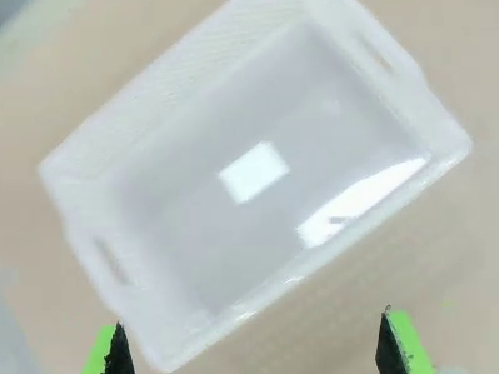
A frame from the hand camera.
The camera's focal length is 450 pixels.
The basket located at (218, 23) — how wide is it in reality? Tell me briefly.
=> Just about 0.214 metres.
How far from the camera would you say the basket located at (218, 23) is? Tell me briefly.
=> Estimated at 0.351 metres.
